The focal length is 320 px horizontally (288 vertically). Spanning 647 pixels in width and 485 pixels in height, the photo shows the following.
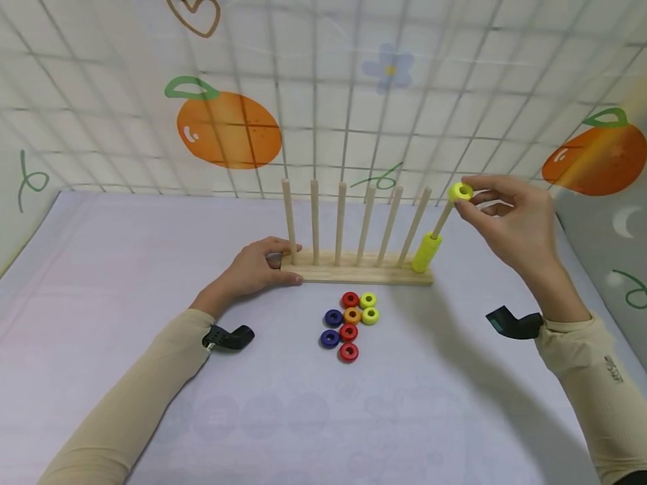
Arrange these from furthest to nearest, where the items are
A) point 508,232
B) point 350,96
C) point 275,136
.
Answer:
1. point 275,136
2. point 350,96
3. point 508,232

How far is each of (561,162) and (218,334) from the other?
64.6cm

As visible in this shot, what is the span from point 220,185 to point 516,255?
0.537 m

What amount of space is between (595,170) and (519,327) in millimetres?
409

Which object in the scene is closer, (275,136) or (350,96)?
(350,96)

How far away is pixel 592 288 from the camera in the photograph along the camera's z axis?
1.843 feet

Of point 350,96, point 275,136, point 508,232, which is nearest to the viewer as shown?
point 508,232

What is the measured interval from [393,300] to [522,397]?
234 millimetres

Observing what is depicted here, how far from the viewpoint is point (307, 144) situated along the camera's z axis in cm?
54.5

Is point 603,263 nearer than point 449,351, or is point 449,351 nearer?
point 449,351

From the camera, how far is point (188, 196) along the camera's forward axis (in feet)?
2.252

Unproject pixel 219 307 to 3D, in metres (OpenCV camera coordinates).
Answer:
(-0.145, 0.101, 0.470)

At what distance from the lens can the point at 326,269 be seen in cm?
54.7

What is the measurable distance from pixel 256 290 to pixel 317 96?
0.328m

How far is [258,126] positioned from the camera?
51.5cm

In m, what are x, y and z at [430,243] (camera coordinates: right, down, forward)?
(0.166, 0.002, 0.487)

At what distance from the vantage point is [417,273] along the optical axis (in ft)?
1.819

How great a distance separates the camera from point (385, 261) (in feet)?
1.854

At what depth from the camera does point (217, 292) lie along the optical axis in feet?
1.539

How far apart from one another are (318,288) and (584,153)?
529 mm

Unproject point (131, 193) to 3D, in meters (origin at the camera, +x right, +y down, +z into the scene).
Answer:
(-0.381, -0.110, 0.687)

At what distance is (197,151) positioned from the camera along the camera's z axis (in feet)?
1.845
